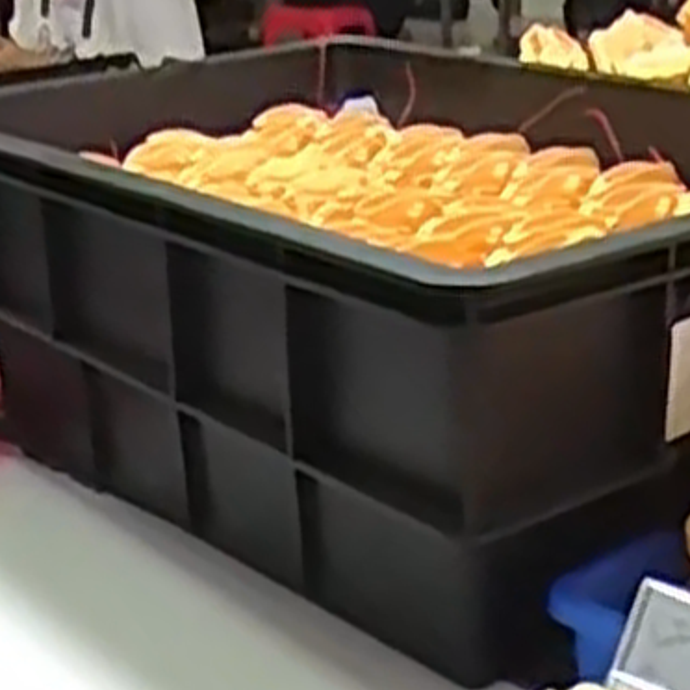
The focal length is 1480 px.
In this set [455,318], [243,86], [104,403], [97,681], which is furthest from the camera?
[243,86]

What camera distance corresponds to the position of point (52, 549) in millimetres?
1007

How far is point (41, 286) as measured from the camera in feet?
2.966

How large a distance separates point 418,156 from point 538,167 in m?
0.105

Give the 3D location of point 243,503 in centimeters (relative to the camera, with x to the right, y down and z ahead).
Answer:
(-5.6, 8.8, 81.3)

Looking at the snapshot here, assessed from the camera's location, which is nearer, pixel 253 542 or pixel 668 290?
pixel 668 290

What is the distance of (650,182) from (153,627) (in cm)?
45.7

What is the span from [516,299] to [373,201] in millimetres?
344

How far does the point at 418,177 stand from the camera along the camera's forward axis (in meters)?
1.020

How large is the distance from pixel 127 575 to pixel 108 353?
0.674 feet

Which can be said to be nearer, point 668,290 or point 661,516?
point 668,290

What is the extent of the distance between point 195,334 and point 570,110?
1.264 ft

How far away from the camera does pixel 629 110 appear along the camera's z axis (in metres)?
1.004

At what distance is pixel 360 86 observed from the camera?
4.090 feet

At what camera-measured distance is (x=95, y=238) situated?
0.827 metres

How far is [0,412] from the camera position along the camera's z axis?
3.372 feet

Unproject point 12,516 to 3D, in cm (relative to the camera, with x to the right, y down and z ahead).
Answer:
(-22.6, 11.6, 99.8)

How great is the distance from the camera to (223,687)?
105.1cm

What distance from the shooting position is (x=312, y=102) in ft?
3.967

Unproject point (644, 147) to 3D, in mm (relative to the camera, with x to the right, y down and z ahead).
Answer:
(197, -129, 984)

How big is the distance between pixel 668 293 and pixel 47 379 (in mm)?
471

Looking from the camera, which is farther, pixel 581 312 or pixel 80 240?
pixel 80 240

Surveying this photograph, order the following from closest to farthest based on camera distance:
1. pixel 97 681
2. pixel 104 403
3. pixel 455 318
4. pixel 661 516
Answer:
1. pixel 455 318
2. pixel 661 516
3. pixel 104 403
4. pixel 97 681
